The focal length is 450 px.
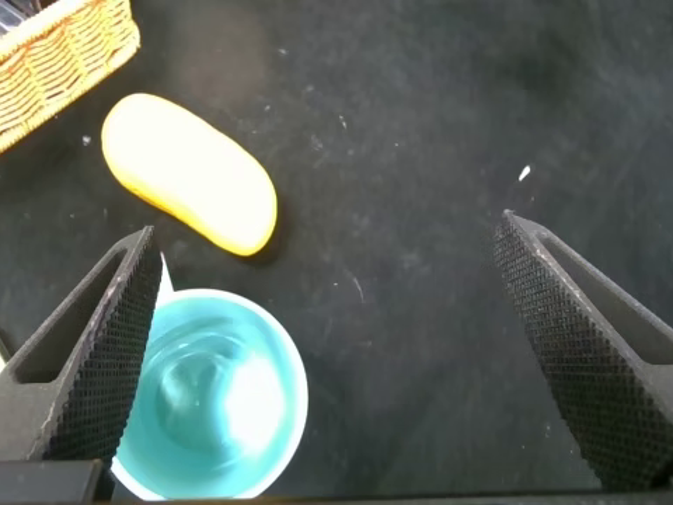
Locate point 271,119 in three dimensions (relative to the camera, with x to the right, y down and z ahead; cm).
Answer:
(-4.6, -9.3, 31.6)

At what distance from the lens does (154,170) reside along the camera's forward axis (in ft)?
0.803

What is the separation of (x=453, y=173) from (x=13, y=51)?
285mm

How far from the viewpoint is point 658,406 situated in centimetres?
7.2

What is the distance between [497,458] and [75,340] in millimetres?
266

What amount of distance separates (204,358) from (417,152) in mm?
209

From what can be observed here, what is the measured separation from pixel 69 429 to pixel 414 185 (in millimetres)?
288

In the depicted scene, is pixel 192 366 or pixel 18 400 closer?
pixel 18 400

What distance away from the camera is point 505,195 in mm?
346

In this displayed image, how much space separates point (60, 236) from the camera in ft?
0.824

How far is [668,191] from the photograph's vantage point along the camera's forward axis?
39.0cm

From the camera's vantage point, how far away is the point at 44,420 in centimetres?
6.4

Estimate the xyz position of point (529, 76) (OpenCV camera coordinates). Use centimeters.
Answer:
(16.0, -14.8, 39.5)

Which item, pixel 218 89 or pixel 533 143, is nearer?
pixel 218 89

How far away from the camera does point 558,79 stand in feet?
1.318

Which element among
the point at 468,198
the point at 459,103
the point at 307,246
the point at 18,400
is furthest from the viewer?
the point at 459,103

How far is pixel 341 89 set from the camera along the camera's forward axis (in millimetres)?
341
